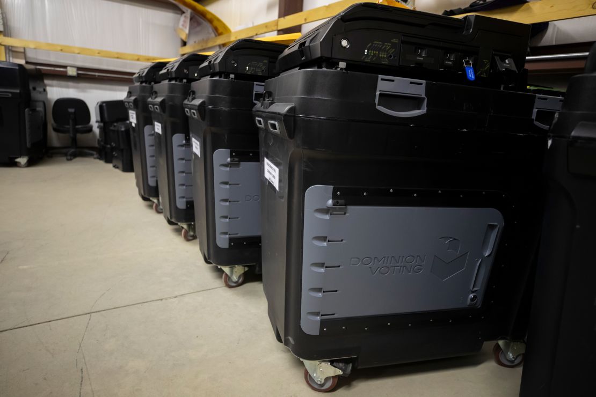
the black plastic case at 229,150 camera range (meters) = 1.8
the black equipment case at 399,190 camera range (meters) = 1.2
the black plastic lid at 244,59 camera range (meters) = 1.7
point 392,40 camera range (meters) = 1.2
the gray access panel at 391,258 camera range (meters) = 1.3
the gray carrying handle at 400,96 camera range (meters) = 1.2
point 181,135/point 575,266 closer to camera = point 575,266
